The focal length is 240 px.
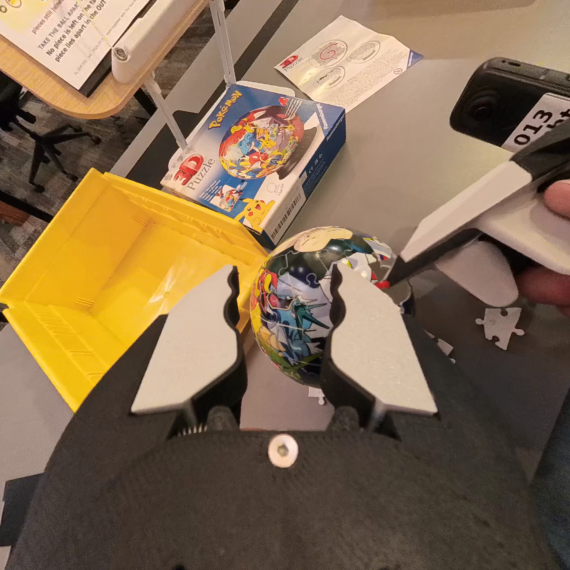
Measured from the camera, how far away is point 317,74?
0.401 m

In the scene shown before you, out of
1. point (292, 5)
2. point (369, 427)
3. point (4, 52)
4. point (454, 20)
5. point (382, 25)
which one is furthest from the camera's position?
point (292, 5)

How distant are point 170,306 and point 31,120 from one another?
101.73 inches

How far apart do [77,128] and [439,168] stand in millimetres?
3061

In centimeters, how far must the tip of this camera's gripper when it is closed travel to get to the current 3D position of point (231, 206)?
19.0

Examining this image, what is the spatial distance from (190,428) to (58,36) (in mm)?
375

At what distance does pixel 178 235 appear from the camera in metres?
0.380

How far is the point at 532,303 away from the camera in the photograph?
0.214 meters

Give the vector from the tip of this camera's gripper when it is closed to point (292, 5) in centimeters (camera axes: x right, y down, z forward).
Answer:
(1.5, -56.8, 35.3)

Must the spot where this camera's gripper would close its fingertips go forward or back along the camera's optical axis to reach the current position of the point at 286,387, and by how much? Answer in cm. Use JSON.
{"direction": "forward", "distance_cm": 11.6}

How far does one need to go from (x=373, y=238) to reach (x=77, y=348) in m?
0.347

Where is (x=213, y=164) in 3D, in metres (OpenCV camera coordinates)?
(-0.097, -0.165, 0.328)

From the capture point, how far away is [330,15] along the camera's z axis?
444 millimetres

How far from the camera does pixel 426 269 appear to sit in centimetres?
16.4

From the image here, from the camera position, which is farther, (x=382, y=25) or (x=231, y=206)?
(x=382, y=25)

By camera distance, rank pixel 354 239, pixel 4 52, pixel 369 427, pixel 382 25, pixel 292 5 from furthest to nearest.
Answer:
pixel 292 5 → pixel 382 25 → pixel 4 52 → pixel 354 239 → pixel 369 427

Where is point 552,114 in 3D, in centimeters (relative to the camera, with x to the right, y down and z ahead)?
(17.6, -11.3, 15.8)

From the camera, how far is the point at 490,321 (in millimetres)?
218

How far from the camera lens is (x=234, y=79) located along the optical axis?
15.99 inches

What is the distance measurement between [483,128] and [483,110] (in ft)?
0.041

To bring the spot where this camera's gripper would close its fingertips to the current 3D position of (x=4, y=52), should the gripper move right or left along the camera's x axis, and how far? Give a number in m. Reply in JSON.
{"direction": "left", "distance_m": 0.258}

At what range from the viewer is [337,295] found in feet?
0.327

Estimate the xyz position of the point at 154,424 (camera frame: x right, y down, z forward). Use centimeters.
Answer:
(-3.1, 3.3, 5.7)

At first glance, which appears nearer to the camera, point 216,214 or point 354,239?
point 354,239

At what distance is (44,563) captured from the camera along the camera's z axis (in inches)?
1.49

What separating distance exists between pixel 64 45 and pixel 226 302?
33.3 centimetres

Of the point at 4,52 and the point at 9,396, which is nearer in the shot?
the point at 4,52
